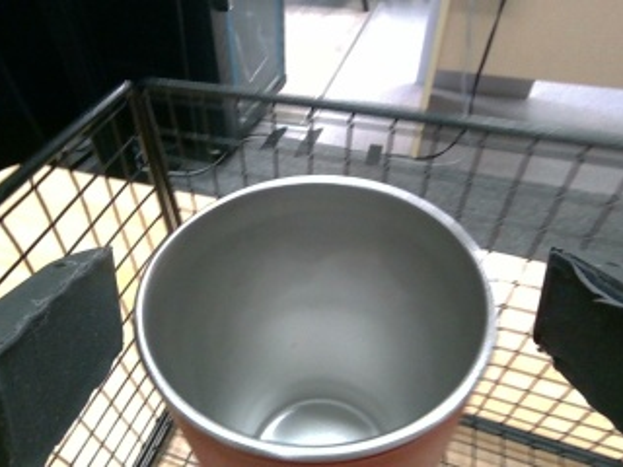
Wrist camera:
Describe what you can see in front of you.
An open metal tumbler with a shiny silver inside and a reddish-orange outside stands between two dark gripper fingers. It is in front of a dark wire mesh basket or rack. Behind that are a grey surface with cables and dark strips of tape, and some furniture farther back.
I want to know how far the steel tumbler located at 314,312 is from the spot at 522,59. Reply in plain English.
Roughly 1300 millimeters in a straight line.
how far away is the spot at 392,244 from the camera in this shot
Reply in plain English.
137 millimeters from the camera.
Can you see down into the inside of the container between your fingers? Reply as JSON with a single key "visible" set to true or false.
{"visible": true}
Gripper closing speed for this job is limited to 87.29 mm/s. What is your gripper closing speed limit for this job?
87.29 mm/s
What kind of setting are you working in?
I'm working indoors, at a dark wire mesh basket or rack.
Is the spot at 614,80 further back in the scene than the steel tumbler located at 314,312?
yes
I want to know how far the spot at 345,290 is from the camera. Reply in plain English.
155 millimeters, roughly.
